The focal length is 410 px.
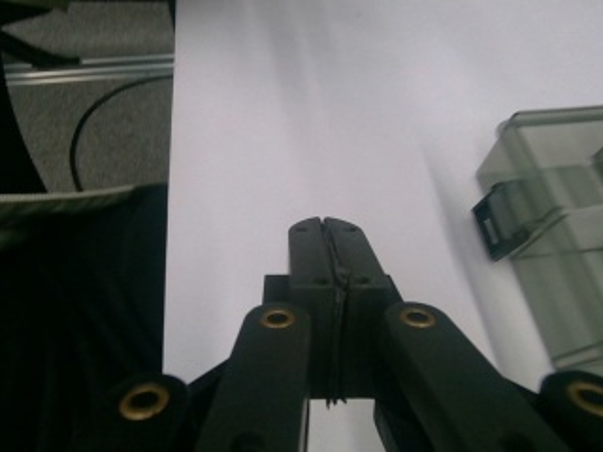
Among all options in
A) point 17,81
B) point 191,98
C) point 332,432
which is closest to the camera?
point 332,432

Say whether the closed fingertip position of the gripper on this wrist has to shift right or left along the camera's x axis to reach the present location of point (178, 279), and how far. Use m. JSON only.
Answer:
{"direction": "left", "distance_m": 0.059}

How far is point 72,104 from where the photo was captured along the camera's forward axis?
3.475 feet

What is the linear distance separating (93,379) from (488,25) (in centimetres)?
32.6

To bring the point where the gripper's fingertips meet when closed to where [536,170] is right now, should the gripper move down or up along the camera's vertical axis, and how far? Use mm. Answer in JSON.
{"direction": "up", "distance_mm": 28}

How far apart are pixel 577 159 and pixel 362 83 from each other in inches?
4.68

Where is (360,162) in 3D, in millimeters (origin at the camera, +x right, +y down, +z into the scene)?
(30, -32, 212)

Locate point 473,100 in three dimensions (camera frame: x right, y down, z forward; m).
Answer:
(0.098, -0.071, 0.236)

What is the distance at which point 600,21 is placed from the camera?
0.27 metres

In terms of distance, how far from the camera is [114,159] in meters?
0.99

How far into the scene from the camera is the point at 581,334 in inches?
5.81

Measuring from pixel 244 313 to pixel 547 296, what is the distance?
0.399 ft

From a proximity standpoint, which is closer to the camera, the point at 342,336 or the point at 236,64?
the point at 342,336

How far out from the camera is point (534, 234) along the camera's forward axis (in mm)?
162

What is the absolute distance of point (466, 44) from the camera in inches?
10.20

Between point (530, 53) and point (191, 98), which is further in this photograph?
point (530, 53)

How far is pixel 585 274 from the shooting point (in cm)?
14.3

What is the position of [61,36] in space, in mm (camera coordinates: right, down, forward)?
(-725, -572, 1198)

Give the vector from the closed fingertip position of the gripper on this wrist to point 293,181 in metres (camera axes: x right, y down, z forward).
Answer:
(-0.009, -0.029, 0.093)

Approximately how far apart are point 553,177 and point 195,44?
21.7cm

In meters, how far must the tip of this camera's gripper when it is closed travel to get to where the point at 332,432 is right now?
0.08

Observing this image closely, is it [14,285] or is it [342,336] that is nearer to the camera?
[342,336]

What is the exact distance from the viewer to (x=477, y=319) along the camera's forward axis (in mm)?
176

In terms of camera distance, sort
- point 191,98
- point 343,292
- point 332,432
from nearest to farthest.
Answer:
point 343,292 → point 332,432 → point 191,98

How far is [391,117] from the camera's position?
0.747ft

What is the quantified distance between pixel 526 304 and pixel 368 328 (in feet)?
0.44

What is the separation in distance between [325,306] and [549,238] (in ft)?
0.40
